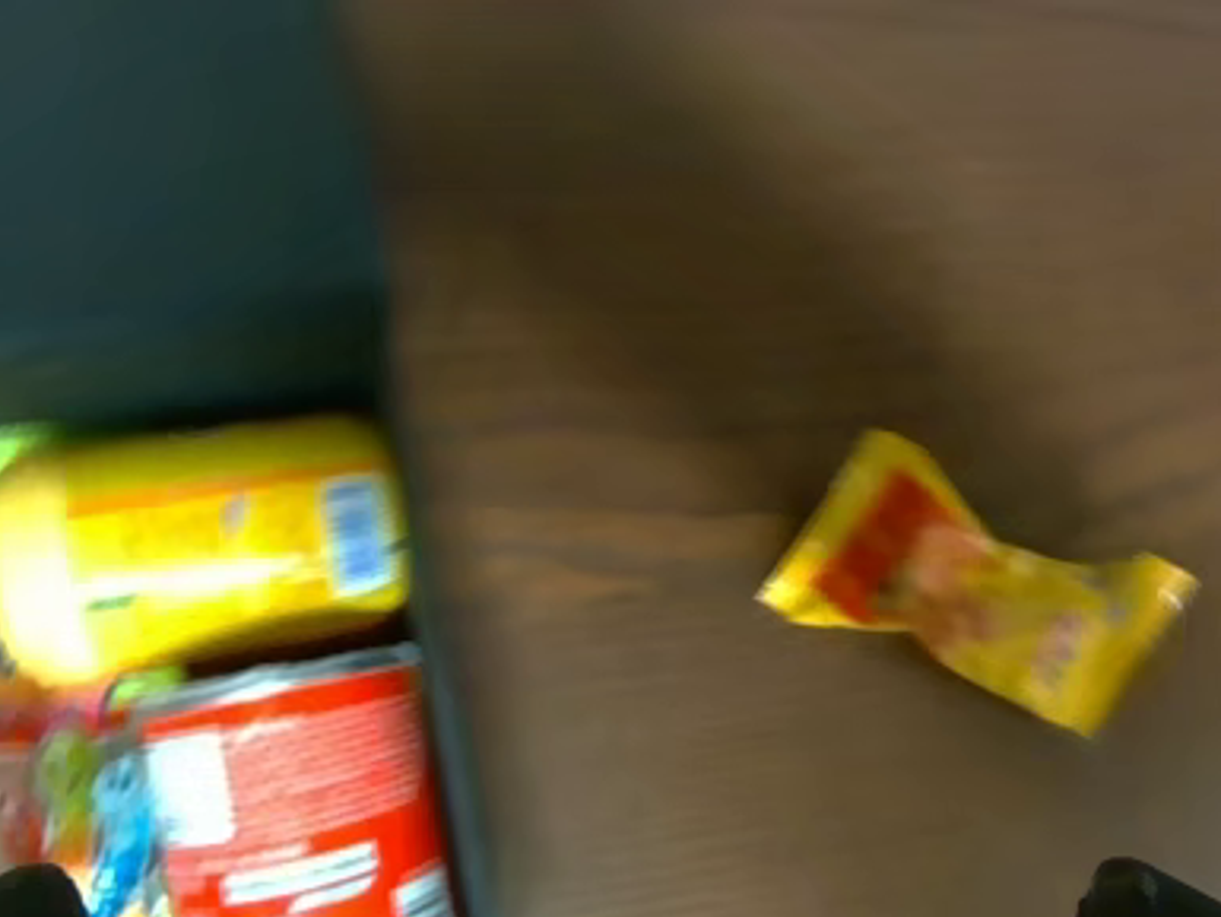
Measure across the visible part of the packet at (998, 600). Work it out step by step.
Real span ≈ 11.1 cm
Edges: (815, 515), (1138, 665)
Apparent span = √((1138 − 815)² + (665 − 515)²) = 356 px
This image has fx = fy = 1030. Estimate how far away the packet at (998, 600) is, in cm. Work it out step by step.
Distance from the camera = focal length × real span / apparent span = 1030 × 11.1 / 356 = 32.1 cm
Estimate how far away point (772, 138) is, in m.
0.350
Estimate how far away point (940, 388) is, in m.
0.354
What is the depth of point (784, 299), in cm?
34.4
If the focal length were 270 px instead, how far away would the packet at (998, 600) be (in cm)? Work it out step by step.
Distance from the camera = focal length × real span / apparent span = 270 × 11.1 / 356 = 8.4 cm
